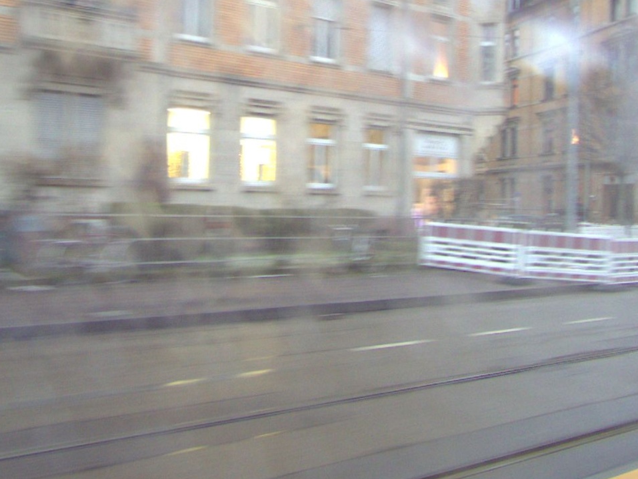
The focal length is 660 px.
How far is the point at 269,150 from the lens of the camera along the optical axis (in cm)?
2073

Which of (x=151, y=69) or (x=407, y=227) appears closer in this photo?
(x=407, y=227)

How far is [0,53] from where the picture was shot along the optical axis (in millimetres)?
14781

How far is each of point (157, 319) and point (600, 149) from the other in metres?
10.3

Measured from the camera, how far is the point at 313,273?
524 inches

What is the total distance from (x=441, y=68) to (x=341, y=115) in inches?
213

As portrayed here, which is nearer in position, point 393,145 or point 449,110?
point 393,145

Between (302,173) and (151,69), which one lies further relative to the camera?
(302,173)

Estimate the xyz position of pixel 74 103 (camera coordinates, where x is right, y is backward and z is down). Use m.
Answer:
(-6.38, -16.29, -3.44)

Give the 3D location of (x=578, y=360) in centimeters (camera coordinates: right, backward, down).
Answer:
(522, -1485, 236)

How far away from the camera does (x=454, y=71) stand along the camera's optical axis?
25410 mm

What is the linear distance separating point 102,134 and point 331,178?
8.30m

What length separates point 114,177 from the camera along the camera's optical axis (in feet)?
55.6

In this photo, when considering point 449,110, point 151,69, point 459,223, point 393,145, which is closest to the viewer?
point 459,223

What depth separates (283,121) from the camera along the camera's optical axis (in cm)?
2067

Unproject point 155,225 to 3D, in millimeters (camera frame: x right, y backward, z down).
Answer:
(-3190, -12531, -263)

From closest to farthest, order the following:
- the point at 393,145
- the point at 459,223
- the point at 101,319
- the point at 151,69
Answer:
the point at 101,319 < the point at 459,223 < the point at 151,69 < the point at 393,145

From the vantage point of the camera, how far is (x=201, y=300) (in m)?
9.82

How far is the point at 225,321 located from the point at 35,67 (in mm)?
9795

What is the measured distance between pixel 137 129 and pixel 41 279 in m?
8.02

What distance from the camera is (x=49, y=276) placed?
33.5ft

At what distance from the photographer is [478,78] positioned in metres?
26.3

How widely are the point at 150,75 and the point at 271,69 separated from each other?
424 cm
